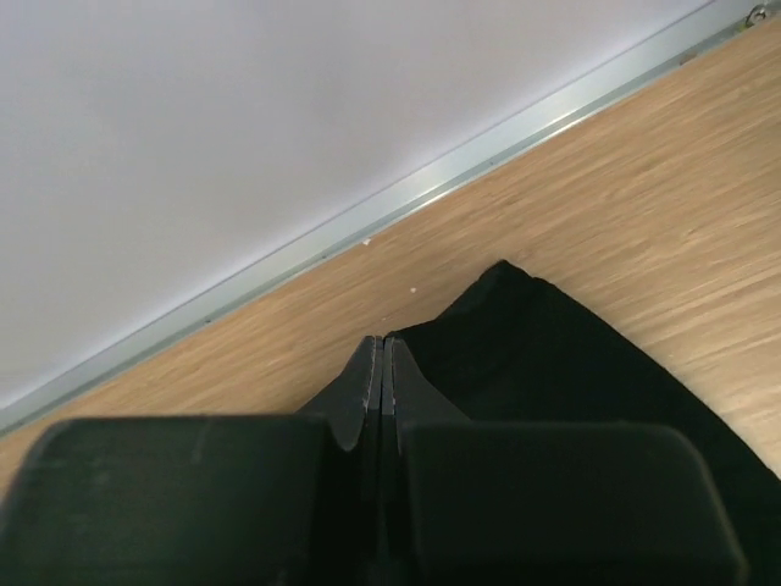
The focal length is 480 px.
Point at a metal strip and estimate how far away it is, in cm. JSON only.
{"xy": [720, 21], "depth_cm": 31.7}
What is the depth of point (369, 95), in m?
0.279
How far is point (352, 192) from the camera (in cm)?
38.0
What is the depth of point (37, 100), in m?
0.205
